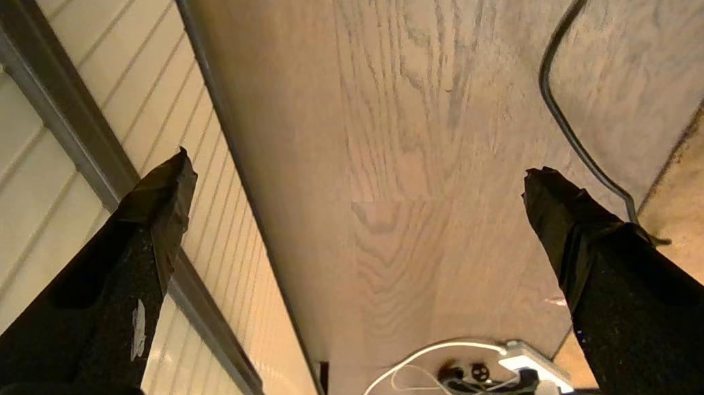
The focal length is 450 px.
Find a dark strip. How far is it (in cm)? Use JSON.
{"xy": [95, 148], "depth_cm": 17.6}
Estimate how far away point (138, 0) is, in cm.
23.1
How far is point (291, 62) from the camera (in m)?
0.420
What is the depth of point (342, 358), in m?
0.940
